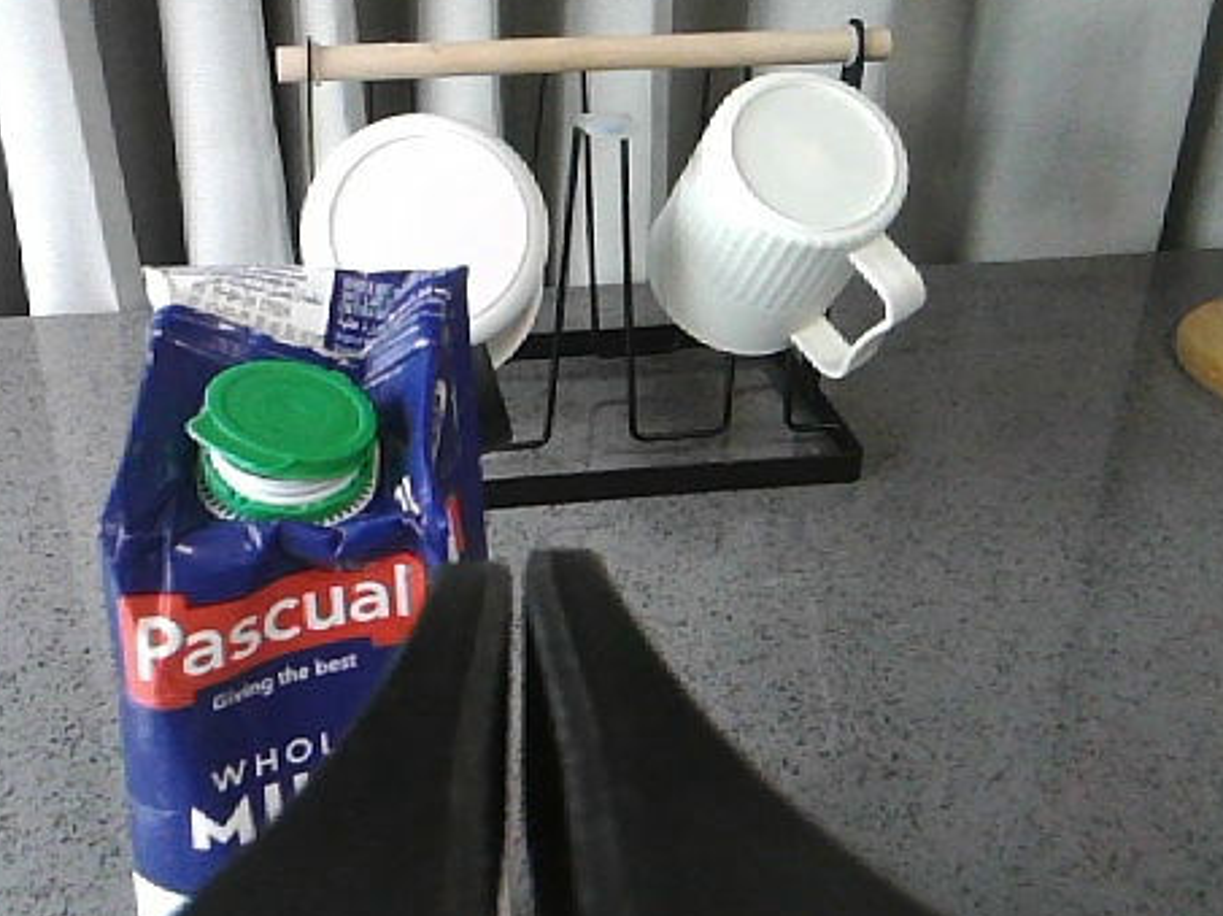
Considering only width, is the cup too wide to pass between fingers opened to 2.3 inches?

Yes

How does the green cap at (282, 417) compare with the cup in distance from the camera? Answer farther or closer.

closer

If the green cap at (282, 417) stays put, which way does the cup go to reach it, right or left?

left

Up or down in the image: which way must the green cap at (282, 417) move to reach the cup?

up

